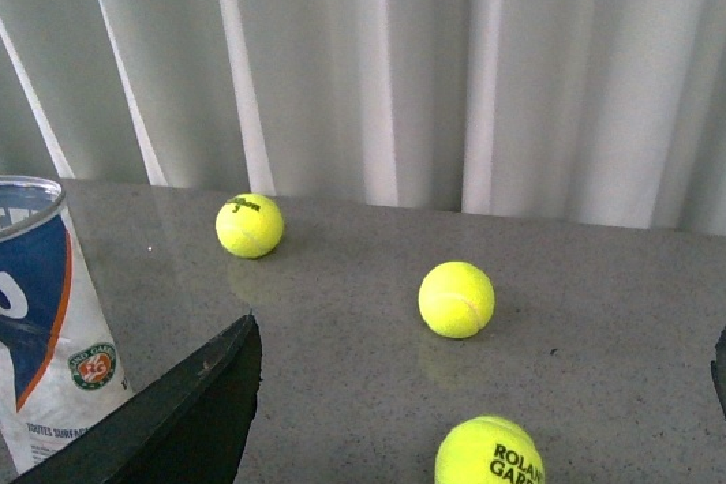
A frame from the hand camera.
[request] If the end effector should aim straight at the tennis ball at (x=490, y=481), what in-plane move is needed?
[reply] Right: 23 mm; down: 214 mm
[request] Give me the side offset to the can, measured from the fingertips.
[reply] Left: 194 mm
[request] Report the distance the can lies ahead of the fingertips along the gripper's heading.
[reply] 113 mm
[request] how far in front of the tool tip is the tennis ball at (x=490, y=481), along the approach
[reply] 112 mm
